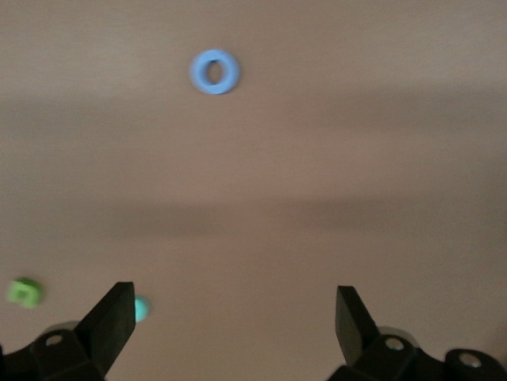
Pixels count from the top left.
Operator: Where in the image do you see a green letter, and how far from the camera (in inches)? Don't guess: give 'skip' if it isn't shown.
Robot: (x=25, y=292), 12.5 in
